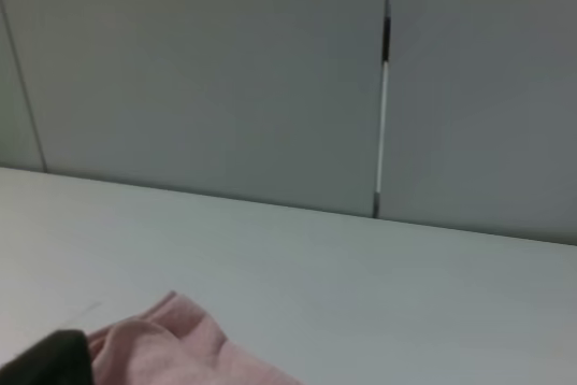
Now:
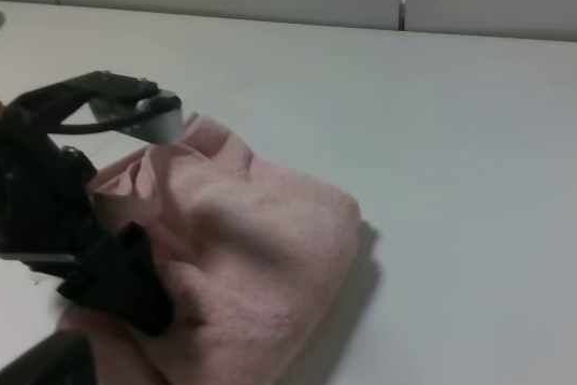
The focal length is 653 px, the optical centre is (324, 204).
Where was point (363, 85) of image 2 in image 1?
[336, 270]
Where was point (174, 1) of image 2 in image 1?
[159, 177]
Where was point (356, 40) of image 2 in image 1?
[331, 224]
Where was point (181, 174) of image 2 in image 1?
[145, 354]
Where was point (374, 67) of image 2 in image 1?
[348, 252]
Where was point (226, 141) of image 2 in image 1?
[199, 323]
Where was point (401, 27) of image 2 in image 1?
[375, 214]
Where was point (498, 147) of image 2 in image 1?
[467, 343]
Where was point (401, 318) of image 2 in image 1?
out of view
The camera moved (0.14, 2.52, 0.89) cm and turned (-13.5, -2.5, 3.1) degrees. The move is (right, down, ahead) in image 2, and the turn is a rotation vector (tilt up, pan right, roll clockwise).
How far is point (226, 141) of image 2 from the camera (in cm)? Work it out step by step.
Match in image 1: (199, 323)
Lens distortion: small
Without the rotation = (199, 323) rotated by (13.5, 2.5, -3.1) degrees = (232, 173)
Shift in y = 173 - 141 = 32 px
Pixels from centre = 173 - 204 = -31 px
Depth = (focal length · move down - pixels from centre · move ahead) / shift = (653 · 2.52 - (-31) · 0.89) / 32 = (1645.56 - (-27.59)) / 32 = 1673.15 / 32 = 52.3 cm
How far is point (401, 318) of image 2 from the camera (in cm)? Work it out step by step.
Match in image 1: out of view, so can't triangulate
Estimated depth ≈ 43.9 cm
